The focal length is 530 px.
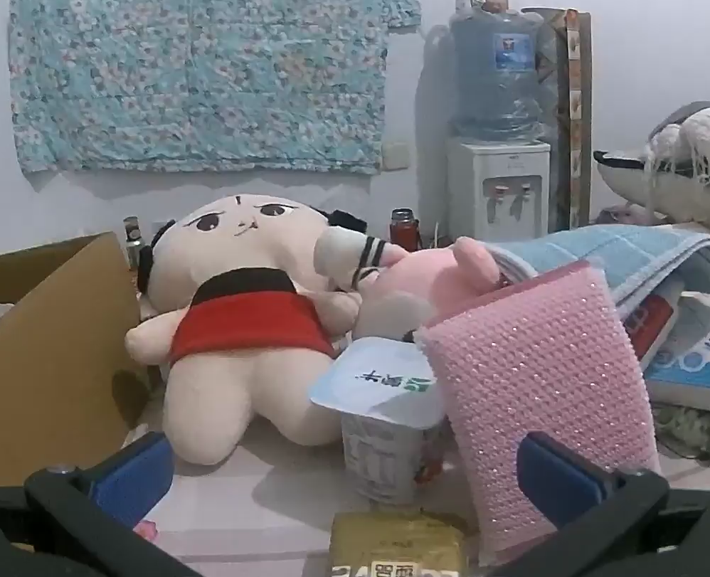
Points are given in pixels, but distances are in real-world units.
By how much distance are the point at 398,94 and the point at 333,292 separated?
153.9cm

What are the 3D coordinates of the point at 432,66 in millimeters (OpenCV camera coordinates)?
(261, -744, 1678)

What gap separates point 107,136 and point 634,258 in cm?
169.5

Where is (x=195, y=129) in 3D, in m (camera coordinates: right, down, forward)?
(-0.512, -0.519, 1.631)

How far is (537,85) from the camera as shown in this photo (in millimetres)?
1549

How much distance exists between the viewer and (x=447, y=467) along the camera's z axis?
26.0 centimetres

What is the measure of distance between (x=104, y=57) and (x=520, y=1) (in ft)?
4.535

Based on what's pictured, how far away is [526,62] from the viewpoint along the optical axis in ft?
4.852

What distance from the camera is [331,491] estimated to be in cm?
26.7

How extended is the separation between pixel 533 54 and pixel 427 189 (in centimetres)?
60.3

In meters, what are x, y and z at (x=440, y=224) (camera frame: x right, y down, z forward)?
(0.298, -0.225, 1.865)

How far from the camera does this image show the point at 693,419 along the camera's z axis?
256 millimetres

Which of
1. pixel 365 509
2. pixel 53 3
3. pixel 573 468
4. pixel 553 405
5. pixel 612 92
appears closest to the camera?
pixel 573 468

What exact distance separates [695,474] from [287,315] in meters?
0.252

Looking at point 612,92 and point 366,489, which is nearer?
point 366,489

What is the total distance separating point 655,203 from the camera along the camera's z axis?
539 millimetres

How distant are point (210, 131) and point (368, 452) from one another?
159.0cm

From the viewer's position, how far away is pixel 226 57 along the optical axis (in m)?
1.569

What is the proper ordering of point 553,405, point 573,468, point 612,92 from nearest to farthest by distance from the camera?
point 573,468 → point 553,405 → point 612,92

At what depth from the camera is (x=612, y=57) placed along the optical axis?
5.436 ft

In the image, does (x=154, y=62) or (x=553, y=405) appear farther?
(x=154, y=62)

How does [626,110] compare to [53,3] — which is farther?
[626,110]

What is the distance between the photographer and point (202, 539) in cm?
23.9
